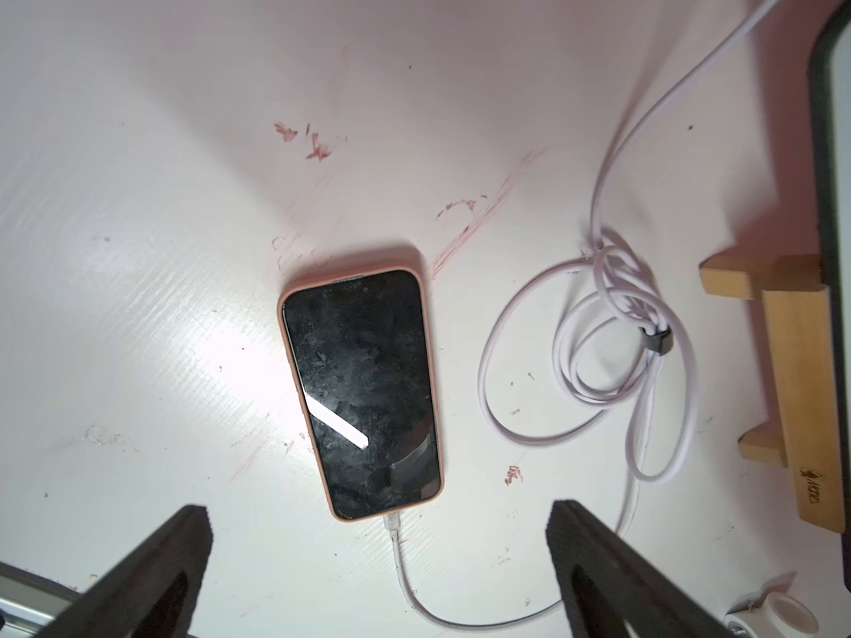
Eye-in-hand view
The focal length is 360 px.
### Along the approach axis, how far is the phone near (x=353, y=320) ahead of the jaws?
4.0 inches

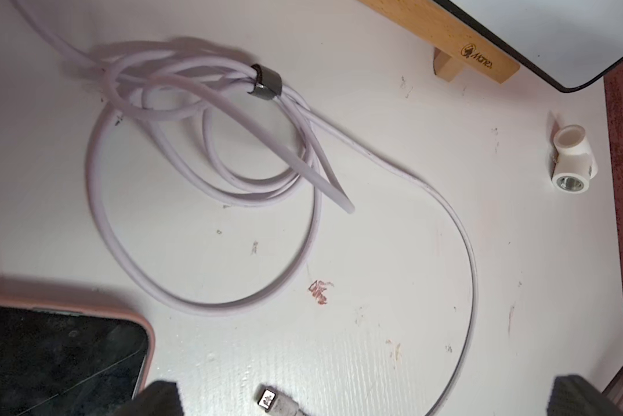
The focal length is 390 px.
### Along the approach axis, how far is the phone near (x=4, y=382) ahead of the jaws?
1.0 inches

